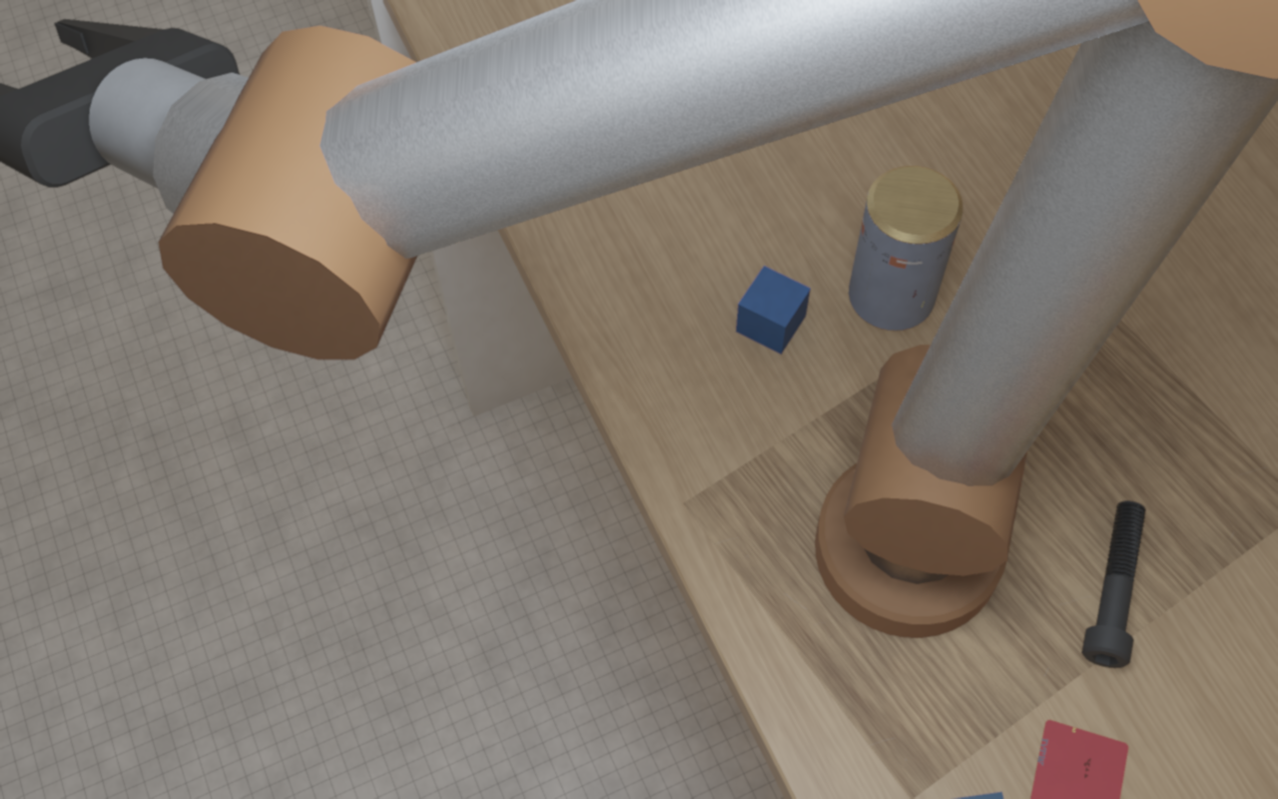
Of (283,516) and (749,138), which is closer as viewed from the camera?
(749,138)

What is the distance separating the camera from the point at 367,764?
173.7 centimetres

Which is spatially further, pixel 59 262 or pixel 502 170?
pixel 59 262

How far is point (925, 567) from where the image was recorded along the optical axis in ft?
2.881

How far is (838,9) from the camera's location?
484 mm

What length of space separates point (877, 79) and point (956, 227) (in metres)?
0.500

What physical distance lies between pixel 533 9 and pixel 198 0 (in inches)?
51.49

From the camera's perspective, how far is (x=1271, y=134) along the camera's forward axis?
116.1 cm

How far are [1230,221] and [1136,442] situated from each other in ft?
0.723

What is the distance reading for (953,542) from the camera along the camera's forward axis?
2.747ft

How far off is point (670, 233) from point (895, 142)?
0.666 feet

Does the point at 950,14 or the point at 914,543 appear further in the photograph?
the point at 914,543

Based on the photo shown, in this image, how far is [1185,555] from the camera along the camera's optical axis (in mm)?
987

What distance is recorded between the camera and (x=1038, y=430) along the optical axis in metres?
0.769

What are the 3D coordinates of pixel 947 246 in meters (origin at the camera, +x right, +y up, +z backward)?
(0.213, 0.106, -0.991)

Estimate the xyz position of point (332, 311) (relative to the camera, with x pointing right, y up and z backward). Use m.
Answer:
(-0.126, 0.036, -0.589)

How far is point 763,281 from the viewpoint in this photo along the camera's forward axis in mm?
1054

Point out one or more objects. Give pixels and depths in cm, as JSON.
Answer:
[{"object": "bolt", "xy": [1116, 591], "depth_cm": 94.9}, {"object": "can", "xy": [904, 247], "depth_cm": 97.9}]
